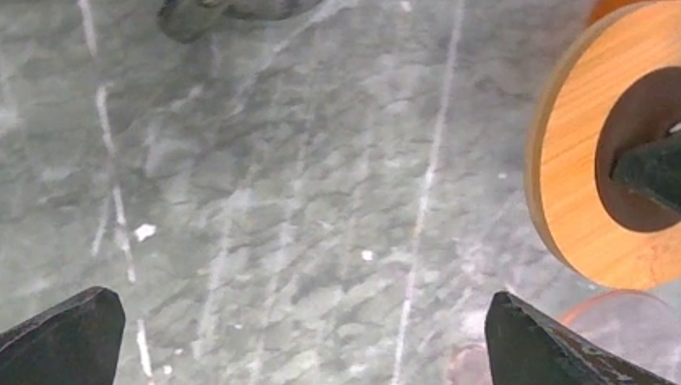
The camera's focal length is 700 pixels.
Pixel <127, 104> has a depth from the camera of 297 mm.
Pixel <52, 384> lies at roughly 111 mm from the camera.
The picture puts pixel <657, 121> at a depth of 283 mm.
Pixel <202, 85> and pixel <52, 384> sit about 218 mm from each other.
